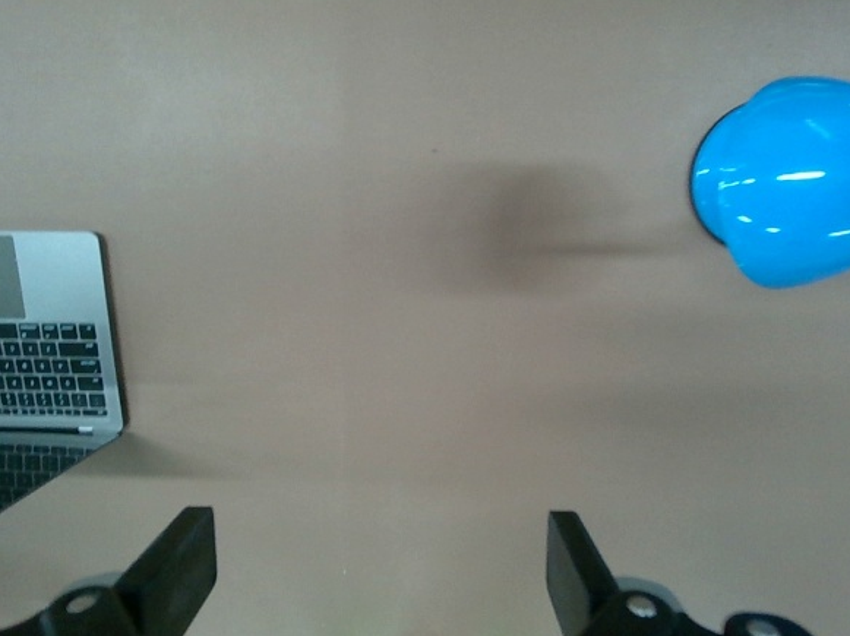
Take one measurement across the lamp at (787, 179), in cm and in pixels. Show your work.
Real size ≈ 11.2 cm
Endpoints: (787, 78), (787, 287)
Apparent size = 287 - 78 = 209 px
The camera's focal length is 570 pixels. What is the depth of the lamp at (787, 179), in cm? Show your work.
Depth = focal length · real size / apparent size = 570 · 11.2 / 209 = 30.5 cm
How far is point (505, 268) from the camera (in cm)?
55.5
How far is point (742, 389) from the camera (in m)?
0.577
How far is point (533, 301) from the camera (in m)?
0.562
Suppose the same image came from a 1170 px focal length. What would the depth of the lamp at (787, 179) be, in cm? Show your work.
Depth = focal length · real size / apparent size = 1170 · 11.2 / 209 = 62.7 cm
